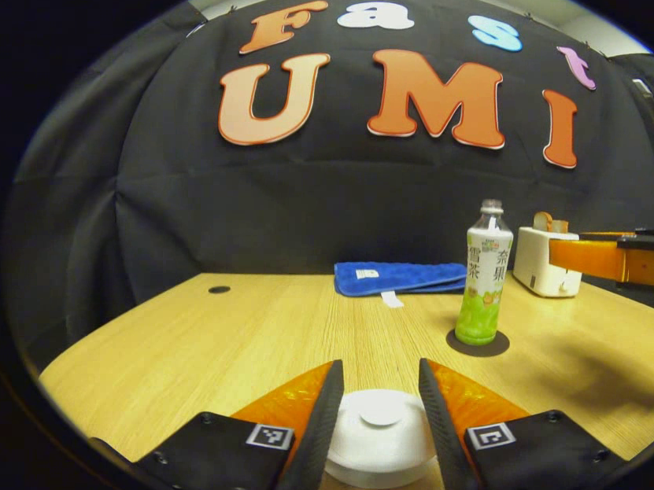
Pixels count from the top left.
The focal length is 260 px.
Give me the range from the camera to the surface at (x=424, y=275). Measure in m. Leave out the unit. 0.540
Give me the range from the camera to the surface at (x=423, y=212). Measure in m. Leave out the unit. 0.574
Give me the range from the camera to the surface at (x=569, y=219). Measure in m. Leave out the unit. 0.469
